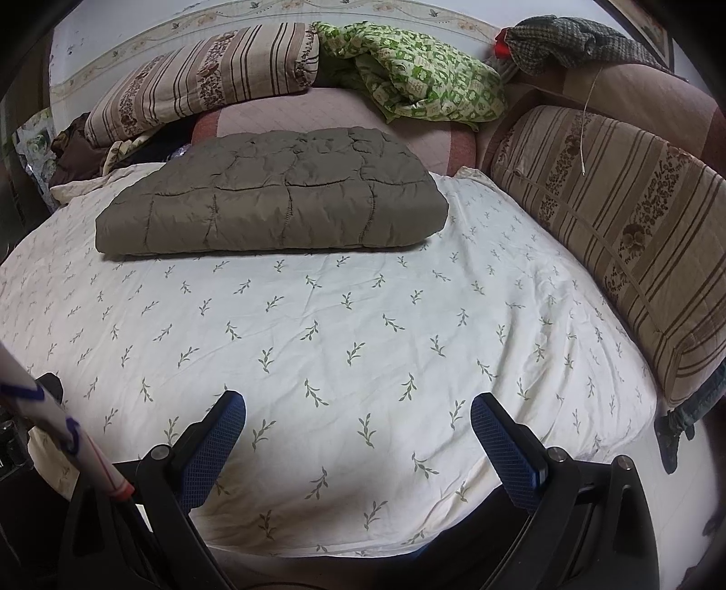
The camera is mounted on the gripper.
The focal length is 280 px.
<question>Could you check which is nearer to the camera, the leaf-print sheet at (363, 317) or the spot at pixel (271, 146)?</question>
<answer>The leaf-print sheet at (363, 317).</answer>
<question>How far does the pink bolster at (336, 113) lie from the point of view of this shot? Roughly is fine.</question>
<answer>Around 23 inches.</answer>
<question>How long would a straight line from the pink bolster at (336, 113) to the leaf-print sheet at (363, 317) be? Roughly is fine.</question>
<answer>Around 23 inches.</answer>
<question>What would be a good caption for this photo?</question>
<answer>A robot gripper faces a bed with a folded quilted item, surrounded by large cushions and bedding.</answer>
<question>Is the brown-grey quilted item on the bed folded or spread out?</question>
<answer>It is folded into a neat, thick bundle.</answer>
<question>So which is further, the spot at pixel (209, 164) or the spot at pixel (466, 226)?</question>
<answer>The spot at pixel (466, 226).</answer>
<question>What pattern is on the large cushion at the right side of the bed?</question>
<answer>Brown and beige stripes with floral bands</answer>
